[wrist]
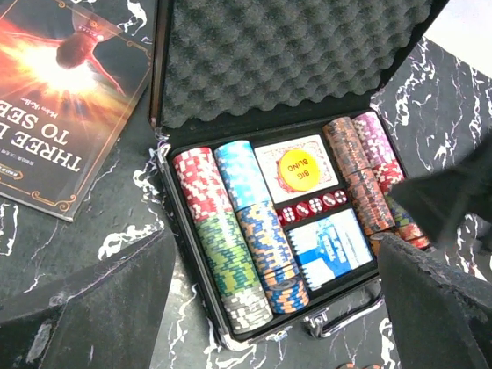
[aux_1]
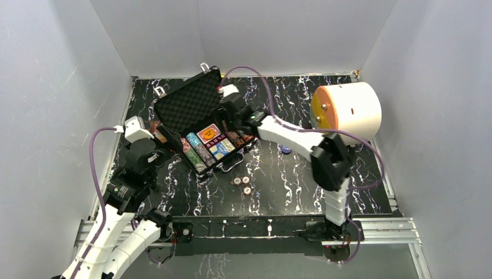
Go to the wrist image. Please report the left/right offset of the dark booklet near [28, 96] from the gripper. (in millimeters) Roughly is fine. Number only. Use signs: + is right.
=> -230
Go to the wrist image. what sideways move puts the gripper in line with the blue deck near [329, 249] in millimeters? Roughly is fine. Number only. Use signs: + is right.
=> 57
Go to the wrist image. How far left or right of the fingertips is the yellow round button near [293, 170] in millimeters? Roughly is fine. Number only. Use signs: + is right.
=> 18
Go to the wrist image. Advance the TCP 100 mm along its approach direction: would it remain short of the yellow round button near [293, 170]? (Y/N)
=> Y.
